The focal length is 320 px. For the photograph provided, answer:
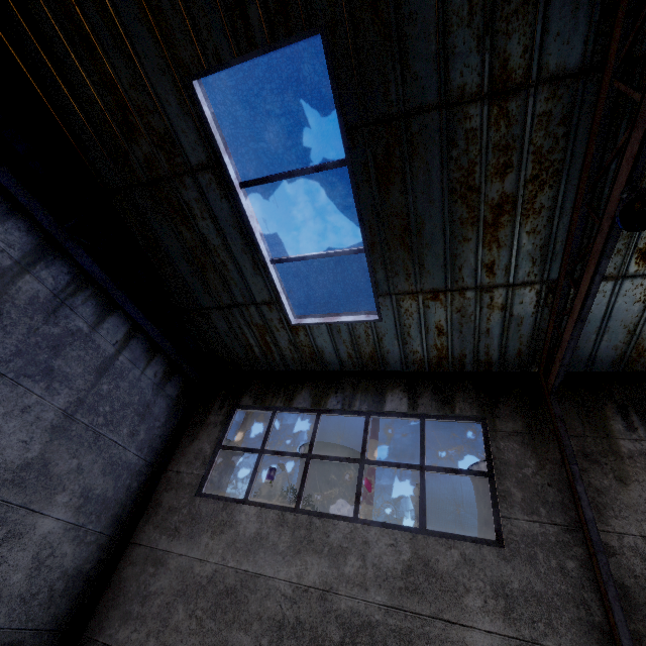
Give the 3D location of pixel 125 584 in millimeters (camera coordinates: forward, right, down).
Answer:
(5785, -3534, 4691)

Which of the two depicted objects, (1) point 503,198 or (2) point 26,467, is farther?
(2) point 26,467

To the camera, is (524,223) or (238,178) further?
(238,178)

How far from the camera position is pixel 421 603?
4.53 meters

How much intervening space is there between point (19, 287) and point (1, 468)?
8.83 feet

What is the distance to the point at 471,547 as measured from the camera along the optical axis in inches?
188

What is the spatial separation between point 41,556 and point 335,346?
606cm

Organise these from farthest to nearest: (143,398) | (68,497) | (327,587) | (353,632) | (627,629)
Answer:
(143,398) > (68,497) > (327,587) > (353,632) > (627,629)

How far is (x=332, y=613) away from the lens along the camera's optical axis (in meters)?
4.72

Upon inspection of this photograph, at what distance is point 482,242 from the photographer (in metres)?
4.94

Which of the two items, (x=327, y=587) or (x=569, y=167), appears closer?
(x=569, y=167)

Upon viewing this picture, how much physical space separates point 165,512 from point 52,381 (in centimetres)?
334

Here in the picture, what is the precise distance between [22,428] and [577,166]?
339 inches

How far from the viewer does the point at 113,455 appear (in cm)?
627

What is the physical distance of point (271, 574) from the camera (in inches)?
207

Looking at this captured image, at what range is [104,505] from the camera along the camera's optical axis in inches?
239

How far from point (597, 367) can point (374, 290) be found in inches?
171

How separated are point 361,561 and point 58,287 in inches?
265

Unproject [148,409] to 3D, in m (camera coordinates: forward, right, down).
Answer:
(7.07, -3.81, 1.89)

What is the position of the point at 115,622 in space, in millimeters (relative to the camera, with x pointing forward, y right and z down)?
(5426, -3484, 5027)

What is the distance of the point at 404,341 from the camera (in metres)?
6.64

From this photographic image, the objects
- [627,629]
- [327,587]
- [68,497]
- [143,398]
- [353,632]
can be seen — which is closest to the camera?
[627,629]

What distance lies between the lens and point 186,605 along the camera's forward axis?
5309 mm
